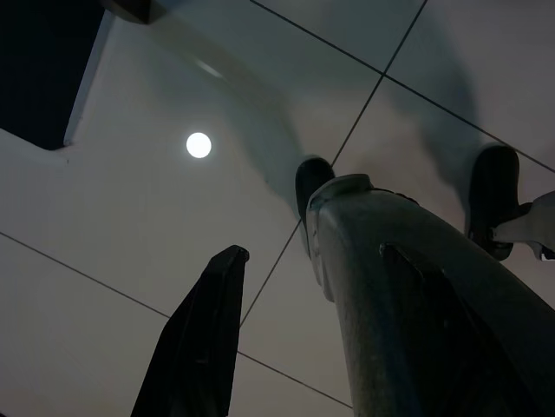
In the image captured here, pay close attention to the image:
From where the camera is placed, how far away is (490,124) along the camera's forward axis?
0.552 metres

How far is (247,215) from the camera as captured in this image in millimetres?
600

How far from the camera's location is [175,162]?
582 mm

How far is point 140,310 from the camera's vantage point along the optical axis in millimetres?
667

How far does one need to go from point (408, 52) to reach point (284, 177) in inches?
10.47

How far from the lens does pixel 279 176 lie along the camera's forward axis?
582 mm

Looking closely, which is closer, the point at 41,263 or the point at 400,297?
the point at 400,297

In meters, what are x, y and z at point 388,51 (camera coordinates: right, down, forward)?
(0.161, -0.233, 0.527)

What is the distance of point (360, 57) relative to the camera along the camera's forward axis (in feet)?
1.731

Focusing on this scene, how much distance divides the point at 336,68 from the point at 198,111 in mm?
224

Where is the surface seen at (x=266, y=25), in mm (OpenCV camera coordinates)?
(-21, -270, 524)

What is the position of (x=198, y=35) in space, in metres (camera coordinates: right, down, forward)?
(-0.124, -0.258, 0.529)

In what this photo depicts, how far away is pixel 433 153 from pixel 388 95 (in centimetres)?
11.9

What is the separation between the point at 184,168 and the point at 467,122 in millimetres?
457

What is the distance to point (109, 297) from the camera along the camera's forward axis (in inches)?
26.12

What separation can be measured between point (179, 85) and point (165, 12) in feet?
0.338

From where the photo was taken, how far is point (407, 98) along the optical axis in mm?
547

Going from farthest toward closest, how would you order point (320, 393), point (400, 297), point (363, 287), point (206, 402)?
point (320, 393) → point (363, 287) → point (400, 297) → point (206, 402)

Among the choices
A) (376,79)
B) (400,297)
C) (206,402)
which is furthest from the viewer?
(376,79)

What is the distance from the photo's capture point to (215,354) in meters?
0.075

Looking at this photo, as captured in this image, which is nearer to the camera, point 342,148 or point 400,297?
point 400,297

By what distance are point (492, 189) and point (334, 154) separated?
0.241 metres

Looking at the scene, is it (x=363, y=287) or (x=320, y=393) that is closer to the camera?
(x=363, y=287)
